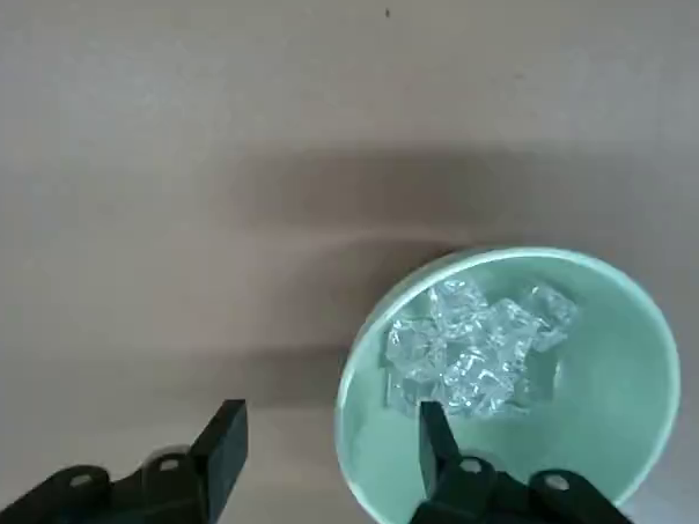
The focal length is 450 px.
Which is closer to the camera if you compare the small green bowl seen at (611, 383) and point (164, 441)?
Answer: the small green bowl seen at (611, 383)
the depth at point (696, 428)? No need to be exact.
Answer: 216 mm
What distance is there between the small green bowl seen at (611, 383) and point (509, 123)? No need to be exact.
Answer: 108 mm
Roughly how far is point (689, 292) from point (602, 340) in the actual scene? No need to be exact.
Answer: 70 mm
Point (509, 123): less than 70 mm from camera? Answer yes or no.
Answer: no
